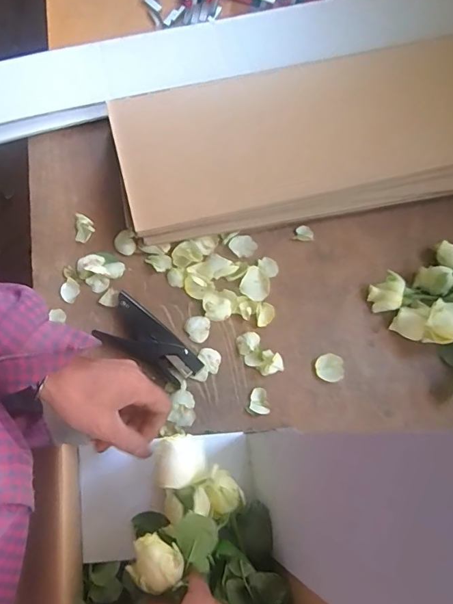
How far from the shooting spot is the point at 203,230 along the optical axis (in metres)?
0.616

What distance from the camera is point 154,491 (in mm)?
426

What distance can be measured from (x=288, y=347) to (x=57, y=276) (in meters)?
0.339

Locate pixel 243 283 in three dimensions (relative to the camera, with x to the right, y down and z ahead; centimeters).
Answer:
(1.5, -1.8, 62.8)

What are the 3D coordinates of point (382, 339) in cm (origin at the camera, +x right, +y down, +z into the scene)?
(20.3, 6.1, 64.3)

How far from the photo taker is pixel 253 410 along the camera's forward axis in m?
0.570

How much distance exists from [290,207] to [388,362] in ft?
0.820

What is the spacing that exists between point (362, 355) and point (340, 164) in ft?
0.865

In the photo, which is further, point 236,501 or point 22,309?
point 236,501

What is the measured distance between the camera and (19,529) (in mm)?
293

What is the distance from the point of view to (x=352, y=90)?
0.705m

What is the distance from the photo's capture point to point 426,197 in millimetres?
690

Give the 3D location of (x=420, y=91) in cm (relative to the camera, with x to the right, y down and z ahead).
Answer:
(25.9, -28.6, 71.3)

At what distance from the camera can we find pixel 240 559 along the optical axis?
14.88 inches

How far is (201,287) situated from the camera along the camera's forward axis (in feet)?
2.008

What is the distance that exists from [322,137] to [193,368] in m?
0.370

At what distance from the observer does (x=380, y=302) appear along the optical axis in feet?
2.095

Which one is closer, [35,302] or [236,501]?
[35,302]

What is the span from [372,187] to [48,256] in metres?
0.463

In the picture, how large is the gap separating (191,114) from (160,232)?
0.174 m
